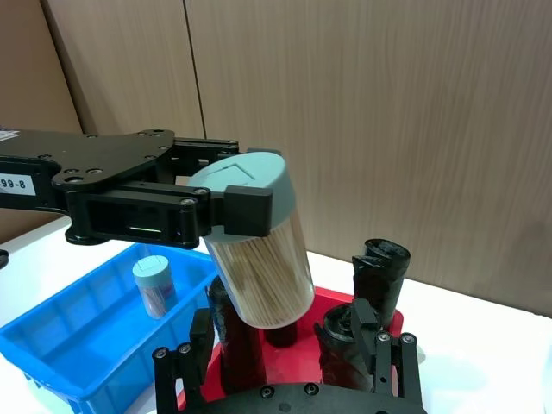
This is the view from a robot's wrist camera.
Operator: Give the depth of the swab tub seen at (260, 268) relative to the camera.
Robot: approx. 156 mm
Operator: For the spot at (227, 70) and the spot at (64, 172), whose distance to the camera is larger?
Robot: the spot at (227, 70)
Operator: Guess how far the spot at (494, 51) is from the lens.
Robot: approx. 375 mm
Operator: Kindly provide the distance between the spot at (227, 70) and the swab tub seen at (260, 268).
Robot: approx. 494 mm
